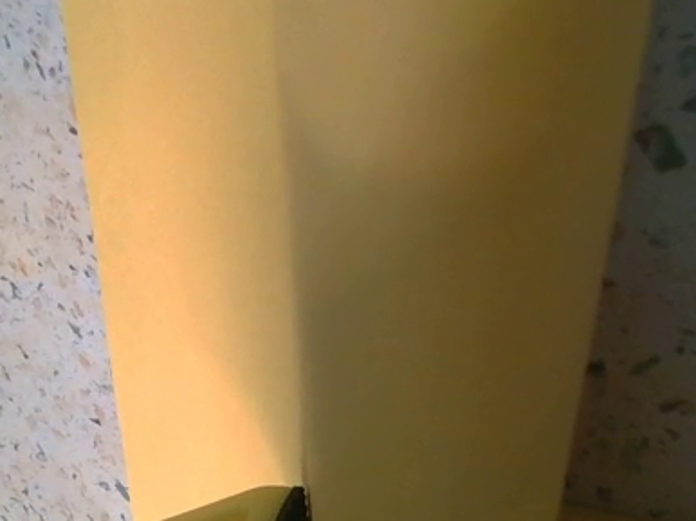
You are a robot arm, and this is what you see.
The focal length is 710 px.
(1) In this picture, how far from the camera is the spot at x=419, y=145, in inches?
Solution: 2.5 in.
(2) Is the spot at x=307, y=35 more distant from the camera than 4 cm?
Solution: Yes.
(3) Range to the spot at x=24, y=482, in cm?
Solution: 17.1 cm.
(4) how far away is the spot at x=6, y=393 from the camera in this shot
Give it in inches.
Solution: 6.2 in.
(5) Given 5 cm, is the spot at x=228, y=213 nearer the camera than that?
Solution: No.
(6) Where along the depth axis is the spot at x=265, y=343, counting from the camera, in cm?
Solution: 9.6 cm.
